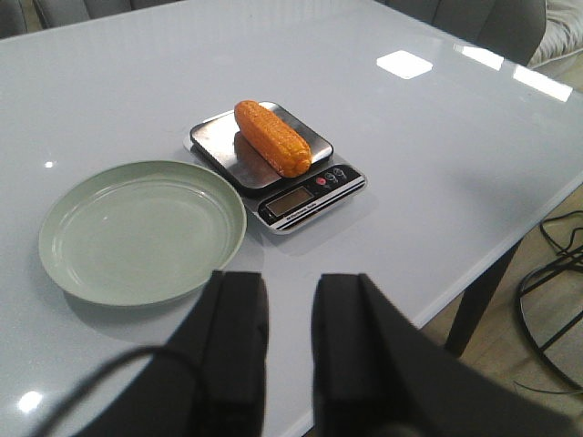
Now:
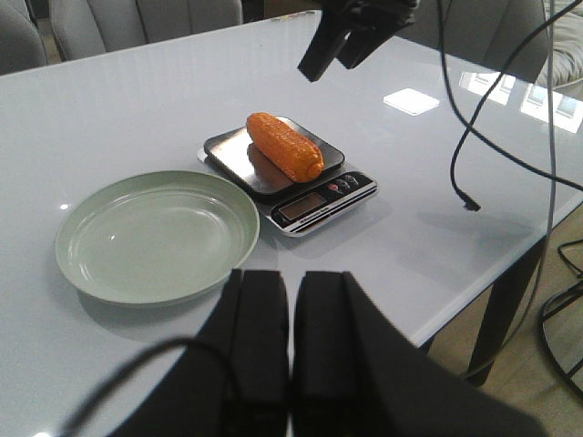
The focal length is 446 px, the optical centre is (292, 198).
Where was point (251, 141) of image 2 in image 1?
[239, 130]
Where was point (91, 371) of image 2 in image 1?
[78, 373]
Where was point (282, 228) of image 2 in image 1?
[269, 225]
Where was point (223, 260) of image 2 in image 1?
[210, 259]
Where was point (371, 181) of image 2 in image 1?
[359, 175]
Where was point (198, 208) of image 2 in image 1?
[184, 203]
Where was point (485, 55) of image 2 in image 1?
[479, 34]
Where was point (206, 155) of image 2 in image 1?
[192, 143]
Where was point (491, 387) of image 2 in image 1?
[467, 359]
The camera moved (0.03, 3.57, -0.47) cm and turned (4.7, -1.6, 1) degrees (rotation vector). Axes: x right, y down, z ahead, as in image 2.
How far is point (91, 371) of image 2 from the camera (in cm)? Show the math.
Match in image 1: (78, 373)
Lens distortion: small
With the camera's turn undone = (78, 373) rotated by (-4.7, 1.6, -1) degrees = (89, 418)
Shift in y = 418 - 371 = 47 px
Pixels from centre = 418 - 198 = 220 px
Depth = (focal length · move down - pixels from centre · move ahead) / shift = (446 · 3.57 - 220 · (-0.47)) / 47 = (1592.22 - (-103.4)) / 47 = 1695.62 / 47 = 36.1 cm
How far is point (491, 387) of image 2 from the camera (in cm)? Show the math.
Match in image 1: (467, 359)
Lens distortion: small
With the camera's turn undone = (467, 359) rotated by (-4.7, 1.6, -1) degrees = (491, 401)
Shift in y = 401 - 387 = 14 px
Pixels from centre = 401 - 198 = 203 px
Depth = (focal length · move down - pixels from centre · move ahead) / shift = (446 · 3.57 - 203 · (-0.47)) / 14 = (1592.22 - (-95.41)) / 14 = 1687.63 / 14 = 120.5 cm
